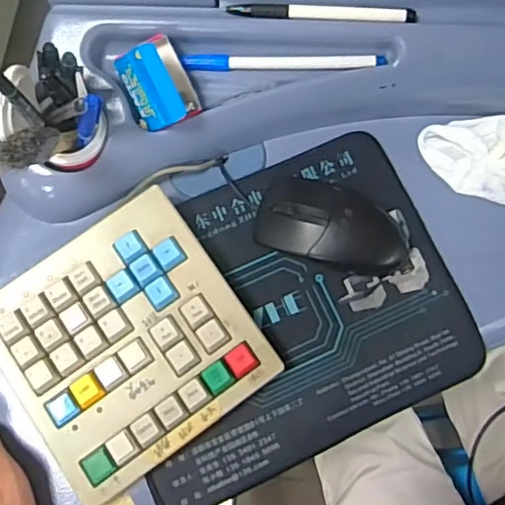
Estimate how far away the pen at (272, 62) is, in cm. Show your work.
Opposite edges: (182, 62), (387, 62)
Actual size across the line of sight ≈ 15.0 cm
Size in the image = 387 - 182 = 205 px
Focal length ≈ 590 px
Distance = focal length · actual size / size in the image = 590 · 15.0 / 205 = 43.2 cm
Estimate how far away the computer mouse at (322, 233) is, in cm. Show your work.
Opposite edges: (258, 208), (409, 249)
Actual size across the line of sight ≈ 11.3 cm
Size in the image = √((409 - 258)² + (249 - 208)²) = 156 px
Distance = focal length · actual size / size in the image = 590 · 11.3 / 156 = 42.7 cm
